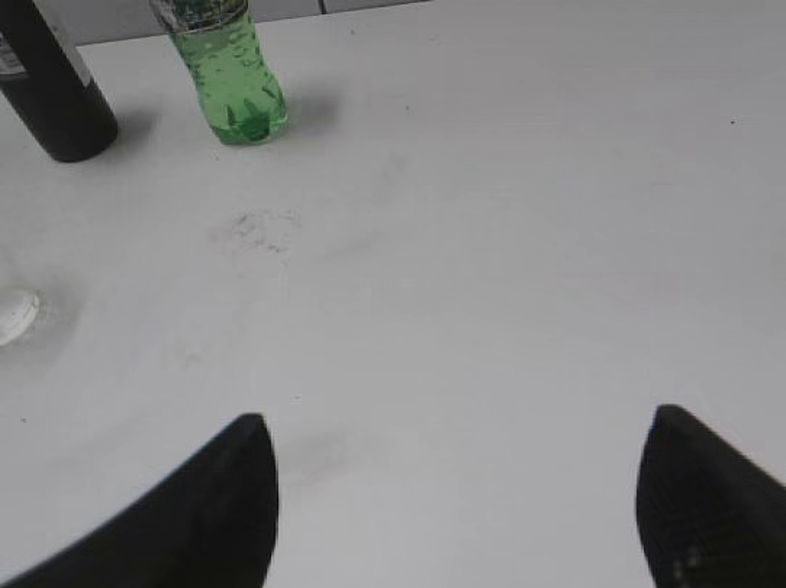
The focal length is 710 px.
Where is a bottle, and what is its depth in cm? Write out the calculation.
Position in the image: (47, 83)
Opposite edges: (11, 100), (80, 58)
Span in pixels = sqrt((80 - 11)^2 + (100 - 58)^2) = 81 px
Real span ≈ 5.6 cm
Depth = focal length * real span / span in pixels = 710 * 5.6 / 81 = 49.1 cm
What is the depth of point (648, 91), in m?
0.535
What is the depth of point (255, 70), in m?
0.511
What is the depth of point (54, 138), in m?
0.534
